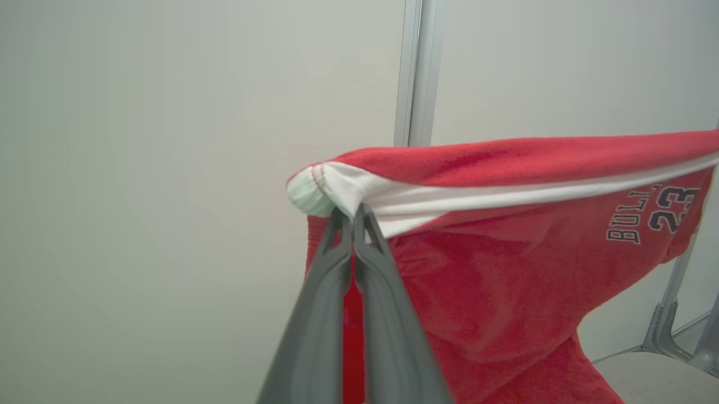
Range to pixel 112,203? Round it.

It's roughly 34 cm from the lens.

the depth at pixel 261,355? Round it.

I'd say 45 cm.

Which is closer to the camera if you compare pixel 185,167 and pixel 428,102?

pixel 185,167

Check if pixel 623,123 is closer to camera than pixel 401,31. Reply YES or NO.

NO

